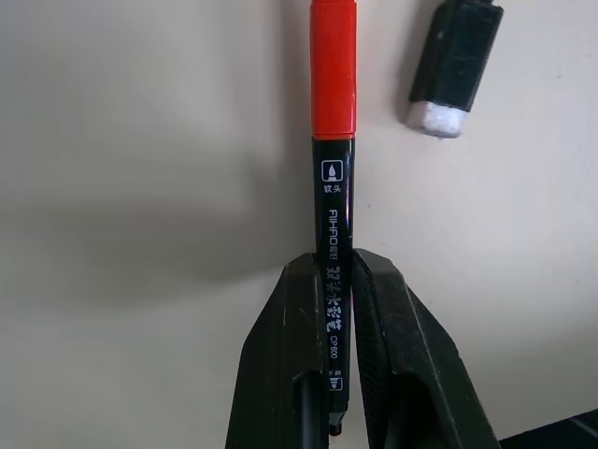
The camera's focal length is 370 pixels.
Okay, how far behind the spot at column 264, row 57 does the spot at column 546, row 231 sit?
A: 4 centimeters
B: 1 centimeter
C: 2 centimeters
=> C
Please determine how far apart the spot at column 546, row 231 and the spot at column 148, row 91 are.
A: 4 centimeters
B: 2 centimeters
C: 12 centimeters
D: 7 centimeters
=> C
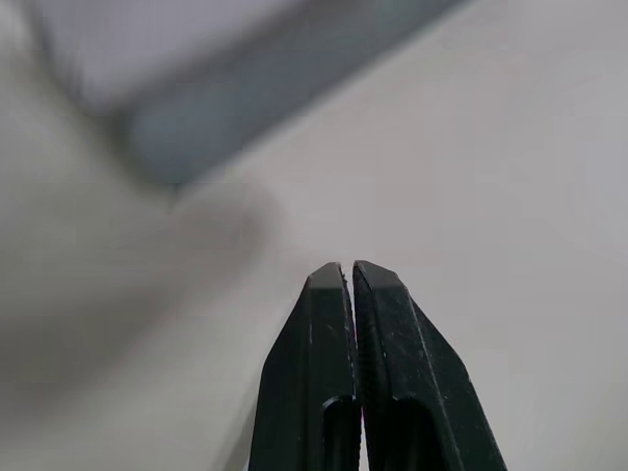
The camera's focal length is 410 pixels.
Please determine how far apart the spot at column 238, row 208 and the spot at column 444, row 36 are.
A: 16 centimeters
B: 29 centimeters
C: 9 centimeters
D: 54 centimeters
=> C
